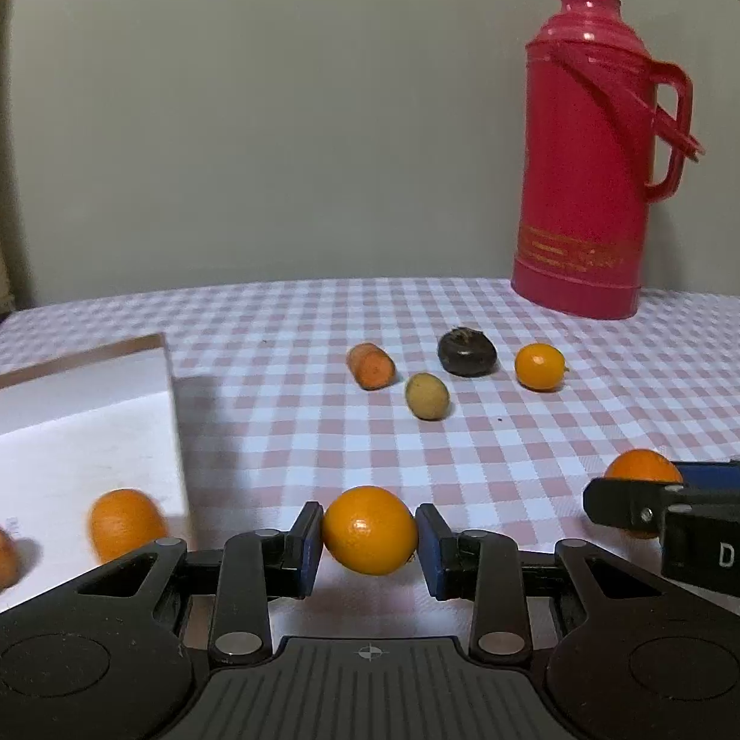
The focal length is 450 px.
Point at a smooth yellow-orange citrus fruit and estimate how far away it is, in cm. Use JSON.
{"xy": [369, 529], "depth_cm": 13.5}
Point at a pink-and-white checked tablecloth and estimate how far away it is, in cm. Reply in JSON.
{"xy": [640, 400], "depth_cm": 28.6}
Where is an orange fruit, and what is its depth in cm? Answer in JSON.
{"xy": [125, 522], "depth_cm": 15.1}
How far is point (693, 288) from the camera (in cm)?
54.0
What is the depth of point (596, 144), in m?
0.327
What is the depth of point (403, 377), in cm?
31.6
